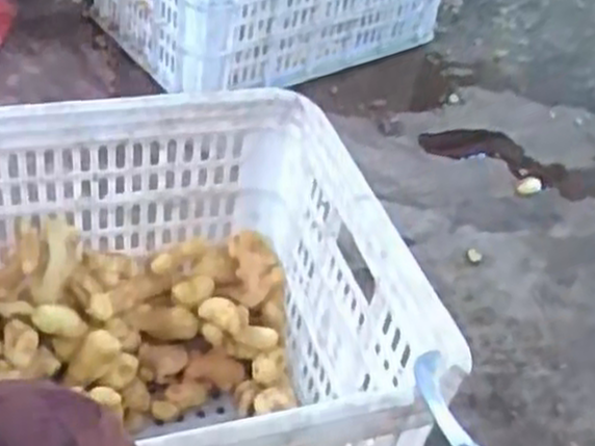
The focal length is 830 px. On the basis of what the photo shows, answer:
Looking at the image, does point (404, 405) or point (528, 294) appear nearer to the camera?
point (404, 405)

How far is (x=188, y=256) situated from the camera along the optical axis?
0.835 metres

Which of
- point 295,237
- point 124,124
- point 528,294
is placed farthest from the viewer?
point 528,294

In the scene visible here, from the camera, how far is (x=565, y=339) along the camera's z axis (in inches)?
38.69

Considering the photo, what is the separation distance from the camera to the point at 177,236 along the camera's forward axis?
0.851 meters

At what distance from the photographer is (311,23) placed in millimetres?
1212

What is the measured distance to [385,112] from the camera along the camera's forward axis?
125.3 centimetres

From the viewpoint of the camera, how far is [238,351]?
84.3 centimetres

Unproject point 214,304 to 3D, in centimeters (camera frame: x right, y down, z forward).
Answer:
(-8.3, 8.1, 83.8)

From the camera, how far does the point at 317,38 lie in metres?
1.247

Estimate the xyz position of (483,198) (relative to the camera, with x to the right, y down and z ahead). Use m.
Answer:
(0.245, -0.034, 1.139)

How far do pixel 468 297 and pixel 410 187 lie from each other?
0.628 feet

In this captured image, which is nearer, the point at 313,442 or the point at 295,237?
the point at 313,442

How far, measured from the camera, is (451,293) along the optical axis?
1003mm

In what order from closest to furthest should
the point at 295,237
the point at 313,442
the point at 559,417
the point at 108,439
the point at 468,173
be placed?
the point at 108,439 < the point at 313,442 < the point at 295,237 < the point at 559,417 < the point at 468,173

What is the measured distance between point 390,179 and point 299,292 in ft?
1.168

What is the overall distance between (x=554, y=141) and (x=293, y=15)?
0.417m

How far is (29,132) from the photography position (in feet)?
2.316

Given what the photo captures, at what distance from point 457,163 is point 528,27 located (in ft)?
1.311

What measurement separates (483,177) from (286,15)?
35.3 centimetres

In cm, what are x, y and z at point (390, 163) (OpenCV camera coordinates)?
(12.6, -8.2, 116.1)

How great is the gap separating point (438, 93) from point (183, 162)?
62.2 cm
